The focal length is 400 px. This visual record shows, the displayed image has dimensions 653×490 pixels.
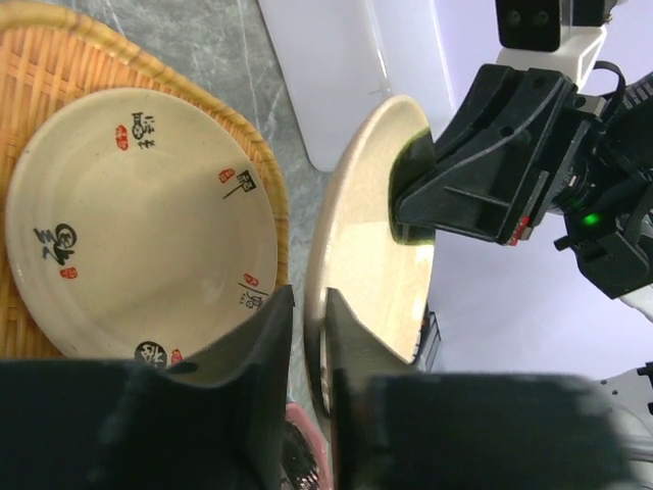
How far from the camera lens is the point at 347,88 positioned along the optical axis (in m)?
0.41

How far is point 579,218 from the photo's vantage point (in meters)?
0.32

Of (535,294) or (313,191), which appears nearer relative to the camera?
(313,191)

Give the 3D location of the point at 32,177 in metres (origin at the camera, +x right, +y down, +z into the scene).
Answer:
(-0.113, -0.027, 0.152)

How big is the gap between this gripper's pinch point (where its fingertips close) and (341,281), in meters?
0.02

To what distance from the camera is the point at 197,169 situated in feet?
0.77

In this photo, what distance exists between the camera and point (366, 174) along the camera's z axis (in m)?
0.17

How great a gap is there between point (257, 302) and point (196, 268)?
0.12 meters

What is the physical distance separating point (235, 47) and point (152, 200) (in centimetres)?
24.6

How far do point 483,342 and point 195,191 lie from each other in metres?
0.79

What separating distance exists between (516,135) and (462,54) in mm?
551

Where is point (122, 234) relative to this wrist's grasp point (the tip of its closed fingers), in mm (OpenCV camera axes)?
(-92, -24, 42)

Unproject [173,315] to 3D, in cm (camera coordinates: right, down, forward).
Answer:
(-7.9, 3.6, 20.8)

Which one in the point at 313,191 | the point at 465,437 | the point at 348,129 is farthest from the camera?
the point at 313,191

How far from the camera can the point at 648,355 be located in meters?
0.74

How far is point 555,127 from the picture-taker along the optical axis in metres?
0.23

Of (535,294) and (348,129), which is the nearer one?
(348,129)

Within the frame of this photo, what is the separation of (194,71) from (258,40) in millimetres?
122

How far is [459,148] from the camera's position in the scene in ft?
0.76

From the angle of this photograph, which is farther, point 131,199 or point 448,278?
point 448,278

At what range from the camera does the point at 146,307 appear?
0.644 ft

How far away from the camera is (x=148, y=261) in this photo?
7.89 inches

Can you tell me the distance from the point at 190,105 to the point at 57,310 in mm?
127

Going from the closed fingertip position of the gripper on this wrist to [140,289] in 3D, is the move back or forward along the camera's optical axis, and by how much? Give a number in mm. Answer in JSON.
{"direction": "forward", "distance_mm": 46}

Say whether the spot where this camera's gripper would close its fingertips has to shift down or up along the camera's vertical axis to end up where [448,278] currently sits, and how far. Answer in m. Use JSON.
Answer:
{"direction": "down", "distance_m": 0.046}

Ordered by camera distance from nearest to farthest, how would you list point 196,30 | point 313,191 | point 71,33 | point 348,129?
point 71,33 → point 196,30 → point 348,129 → point 313,191

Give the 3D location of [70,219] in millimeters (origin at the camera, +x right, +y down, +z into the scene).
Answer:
(-111, -12, 173)
